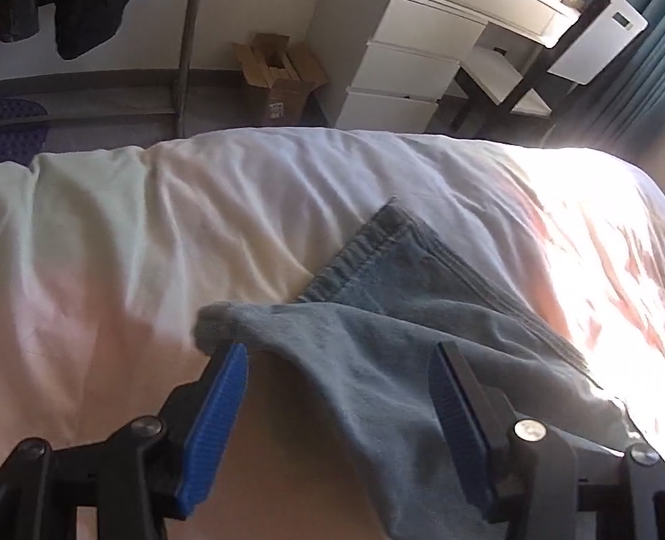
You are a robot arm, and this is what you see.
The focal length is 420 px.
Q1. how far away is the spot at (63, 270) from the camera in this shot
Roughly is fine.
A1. ~20 cm

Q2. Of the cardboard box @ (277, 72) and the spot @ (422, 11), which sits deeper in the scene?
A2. the cardboard box

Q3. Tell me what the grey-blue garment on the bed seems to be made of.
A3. It seems to be made of denim.

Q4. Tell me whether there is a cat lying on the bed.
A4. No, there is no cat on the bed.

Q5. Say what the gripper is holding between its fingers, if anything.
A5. The gripper doesn't appear to be holding anything, as its fingers are open over the bed.

